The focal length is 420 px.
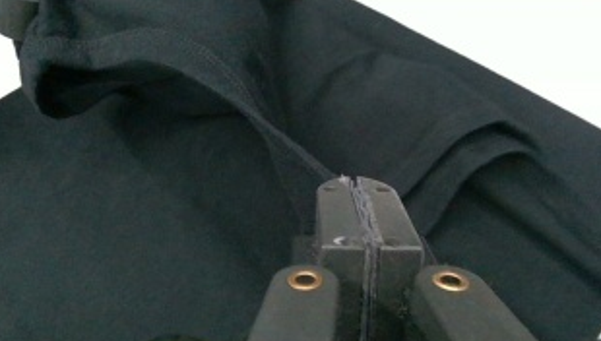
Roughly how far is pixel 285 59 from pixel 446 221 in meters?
0.154

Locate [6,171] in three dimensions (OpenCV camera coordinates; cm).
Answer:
(-18.6, 0.1, 26.9)

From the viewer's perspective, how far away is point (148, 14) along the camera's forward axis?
0.689 feet

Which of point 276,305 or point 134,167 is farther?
point 134,167

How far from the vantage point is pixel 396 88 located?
262mm

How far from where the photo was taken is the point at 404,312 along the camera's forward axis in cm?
7.9

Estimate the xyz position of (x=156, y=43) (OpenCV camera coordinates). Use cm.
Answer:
(-6.7, -5.9, 19.7)

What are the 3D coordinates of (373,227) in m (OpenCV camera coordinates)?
(0.015, 0.012, 0.085)

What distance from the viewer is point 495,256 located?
20.1 centimetres

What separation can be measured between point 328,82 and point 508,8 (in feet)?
0.513

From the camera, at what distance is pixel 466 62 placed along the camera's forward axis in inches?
10.94

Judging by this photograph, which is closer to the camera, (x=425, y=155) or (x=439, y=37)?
(x=425, y=155)

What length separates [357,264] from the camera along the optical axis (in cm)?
7.8

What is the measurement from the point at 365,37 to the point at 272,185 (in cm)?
13.6

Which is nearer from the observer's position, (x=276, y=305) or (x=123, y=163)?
(x=276, y=305)

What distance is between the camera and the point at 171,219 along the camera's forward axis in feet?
0.768

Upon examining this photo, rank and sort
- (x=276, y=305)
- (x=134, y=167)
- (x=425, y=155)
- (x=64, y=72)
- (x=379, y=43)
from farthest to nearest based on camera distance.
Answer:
(x=379, y=43), (x=134, y=167), (x=425, y=155), (x=64, y=72), (x=276, y=305)

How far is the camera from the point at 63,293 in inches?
8.58

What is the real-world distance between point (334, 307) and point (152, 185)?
8.13 inches

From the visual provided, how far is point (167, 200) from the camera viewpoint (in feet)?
0.793

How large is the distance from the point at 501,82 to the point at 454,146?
0.072 m

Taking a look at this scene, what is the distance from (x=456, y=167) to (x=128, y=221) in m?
0.183

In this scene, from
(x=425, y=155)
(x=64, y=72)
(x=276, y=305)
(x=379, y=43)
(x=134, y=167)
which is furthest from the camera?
(x=379, y=43)
